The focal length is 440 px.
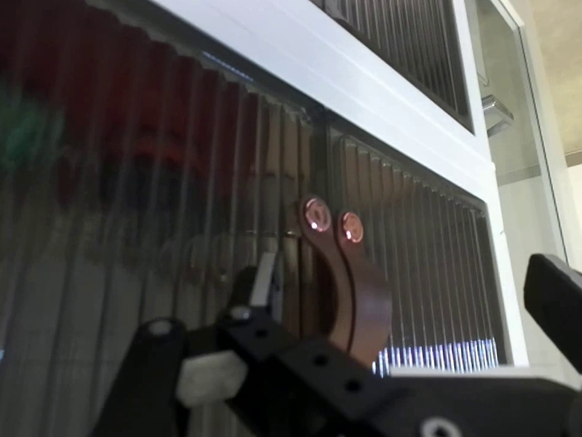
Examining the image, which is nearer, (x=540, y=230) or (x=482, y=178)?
(x=482, y=178)

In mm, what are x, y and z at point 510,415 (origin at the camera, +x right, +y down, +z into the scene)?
(42, 38, 83)

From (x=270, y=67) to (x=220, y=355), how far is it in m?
0.139

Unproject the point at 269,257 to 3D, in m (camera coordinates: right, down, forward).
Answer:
(-0.007, 0.013, 0.151)

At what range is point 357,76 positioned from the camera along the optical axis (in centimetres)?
26.1

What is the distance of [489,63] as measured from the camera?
4.762 feet

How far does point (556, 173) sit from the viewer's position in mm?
1338

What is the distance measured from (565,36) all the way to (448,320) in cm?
238.3

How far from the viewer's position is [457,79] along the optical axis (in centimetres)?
38.7

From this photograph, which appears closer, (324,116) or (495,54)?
(324,116)

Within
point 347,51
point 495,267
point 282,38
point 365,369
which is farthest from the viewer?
point 495,267

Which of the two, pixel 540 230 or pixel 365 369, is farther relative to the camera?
pixel 540 230

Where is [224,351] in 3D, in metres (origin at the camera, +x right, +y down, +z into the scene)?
(-0.017, 0.033, 0.113)

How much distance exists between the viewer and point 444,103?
34.8cm

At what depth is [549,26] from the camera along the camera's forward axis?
6.626 feet

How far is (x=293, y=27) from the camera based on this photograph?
227 millimetres

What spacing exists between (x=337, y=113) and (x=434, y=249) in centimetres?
11.2

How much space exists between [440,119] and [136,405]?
30.2cm

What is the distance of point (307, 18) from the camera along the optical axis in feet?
0.783

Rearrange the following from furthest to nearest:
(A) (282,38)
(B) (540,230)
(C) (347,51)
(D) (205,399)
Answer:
(B) (540,230) > (C) (347,51) > (A) (282,38) > (D) (205,399)

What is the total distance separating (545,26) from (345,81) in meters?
2.274

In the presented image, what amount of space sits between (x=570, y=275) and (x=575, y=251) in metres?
1.343

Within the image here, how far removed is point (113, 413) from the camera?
8.6 centimetres
